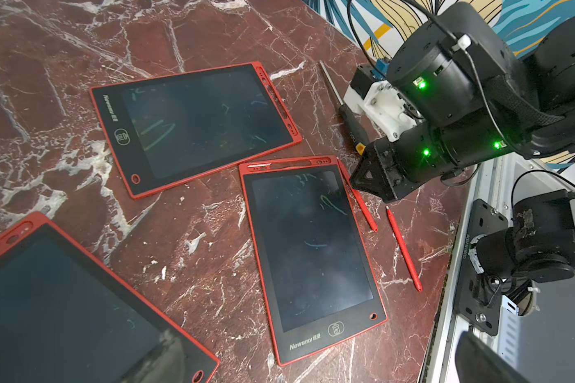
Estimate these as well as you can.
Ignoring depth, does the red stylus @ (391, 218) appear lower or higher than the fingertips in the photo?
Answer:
higher
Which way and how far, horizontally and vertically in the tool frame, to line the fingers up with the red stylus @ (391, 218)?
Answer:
109 millimetres right, then 135 millimetres down
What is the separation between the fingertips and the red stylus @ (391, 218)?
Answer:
332 millimetres
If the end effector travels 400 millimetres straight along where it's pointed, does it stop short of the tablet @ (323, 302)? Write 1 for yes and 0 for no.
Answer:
0
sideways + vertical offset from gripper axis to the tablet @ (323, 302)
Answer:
6 millimetres right, then 173 millimetres down
